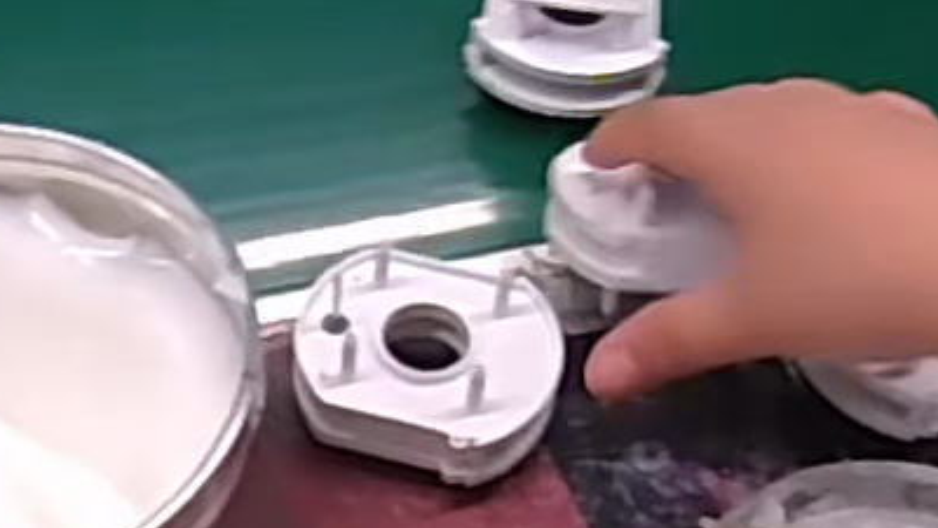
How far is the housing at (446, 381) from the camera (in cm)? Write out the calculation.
Edge pixels: (291, 362), (566, 362)
Physical size ≈ 7.5 cm
Size in pixels = 566 − 291 = 275 px
Focal length ≈ 1510 px
Depth = focal length × physical size ÷ size in pixels = 1510 × 7.5 ÷ 275 = 41.2 cm
